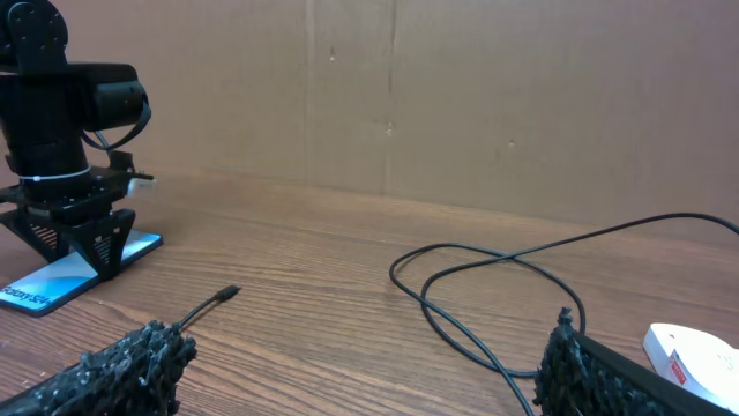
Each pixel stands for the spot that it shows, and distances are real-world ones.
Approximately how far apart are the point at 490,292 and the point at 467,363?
11.2 cm

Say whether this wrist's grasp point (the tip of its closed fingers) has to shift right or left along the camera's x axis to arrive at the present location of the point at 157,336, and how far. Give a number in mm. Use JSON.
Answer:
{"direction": "left", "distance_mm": 47}

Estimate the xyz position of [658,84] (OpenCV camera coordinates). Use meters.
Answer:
(0.386, -0.160, 0.489)

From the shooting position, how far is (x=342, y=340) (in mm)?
350

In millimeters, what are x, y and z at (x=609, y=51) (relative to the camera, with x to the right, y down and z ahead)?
(322, -205, 492)

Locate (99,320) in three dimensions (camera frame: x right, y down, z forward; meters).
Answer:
(-0.260, 0.111, 0.362)

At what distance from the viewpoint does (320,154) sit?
0.676 metres

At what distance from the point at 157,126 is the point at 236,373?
0.630 meters

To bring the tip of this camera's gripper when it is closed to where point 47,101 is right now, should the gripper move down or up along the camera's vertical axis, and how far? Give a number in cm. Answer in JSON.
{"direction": "up", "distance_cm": 13.1}

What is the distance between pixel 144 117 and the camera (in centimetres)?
42.2

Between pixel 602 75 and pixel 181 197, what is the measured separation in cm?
66.5

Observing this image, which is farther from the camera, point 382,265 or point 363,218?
point 363,218

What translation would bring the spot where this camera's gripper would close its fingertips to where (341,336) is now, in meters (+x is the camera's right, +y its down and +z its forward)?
(-0.023, 0.088, 0.259)

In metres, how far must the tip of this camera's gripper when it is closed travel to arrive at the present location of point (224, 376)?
0.267

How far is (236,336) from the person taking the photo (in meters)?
0.350

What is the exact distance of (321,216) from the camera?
58.2cm

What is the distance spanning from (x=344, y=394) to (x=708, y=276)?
0.475 meters

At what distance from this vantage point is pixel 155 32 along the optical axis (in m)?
0.685

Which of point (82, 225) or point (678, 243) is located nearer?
point (82, 225)

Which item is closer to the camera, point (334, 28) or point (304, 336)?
point (304, 336)

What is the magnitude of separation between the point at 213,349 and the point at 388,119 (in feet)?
1.401

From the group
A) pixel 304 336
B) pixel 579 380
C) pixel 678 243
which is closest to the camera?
pixel 579 380

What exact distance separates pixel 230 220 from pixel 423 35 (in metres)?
0.397

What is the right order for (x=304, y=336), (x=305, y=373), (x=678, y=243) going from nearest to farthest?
(x=305, y=373), (x=304, y=336), (x=678, y=243)

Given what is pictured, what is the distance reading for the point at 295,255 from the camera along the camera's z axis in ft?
1.572

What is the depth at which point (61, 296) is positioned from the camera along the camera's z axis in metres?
0.381

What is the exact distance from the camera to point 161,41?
688 mm
